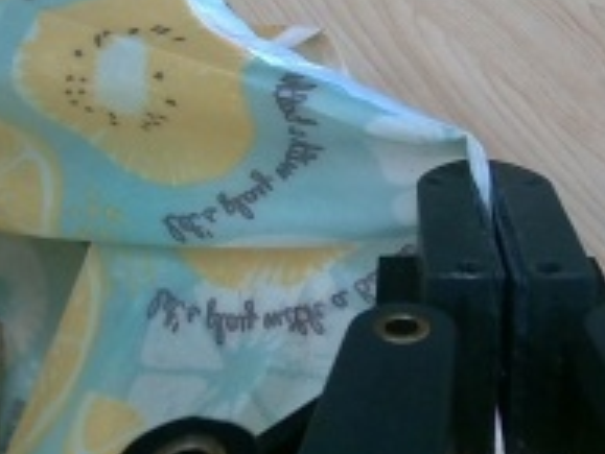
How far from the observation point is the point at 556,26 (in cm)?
22.2

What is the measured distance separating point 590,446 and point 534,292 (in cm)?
1.7

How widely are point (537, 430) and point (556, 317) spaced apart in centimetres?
1.4

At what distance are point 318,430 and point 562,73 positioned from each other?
188 millimetres

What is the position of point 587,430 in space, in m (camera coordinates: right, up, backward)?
(0.030, -0.022, -0.070)

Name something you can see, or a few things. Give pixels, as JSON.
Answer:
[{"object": "cloth", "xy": [70, 95]}]

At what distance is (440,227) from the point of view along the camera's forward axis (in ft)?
0.291

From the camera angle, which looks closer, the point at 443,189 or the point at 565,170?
the point at 443,189

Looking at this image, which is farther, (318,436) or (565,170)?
(565,170)

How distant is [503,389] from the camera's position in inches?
3.18

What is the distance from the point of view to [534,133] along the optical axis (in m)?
0.204

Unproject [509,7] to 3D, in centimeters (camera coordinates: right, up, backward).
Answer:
(7.3, 7.8, -22.8)

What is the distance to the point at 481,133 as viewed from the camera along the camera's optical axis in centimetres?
20.8

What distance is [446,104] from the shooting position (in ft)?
0.705

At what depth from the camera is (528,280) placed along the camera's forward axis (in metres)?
0.075

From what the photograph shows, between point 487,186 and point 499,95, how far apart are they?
12.0cm

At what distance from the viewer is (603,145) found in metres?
0.198
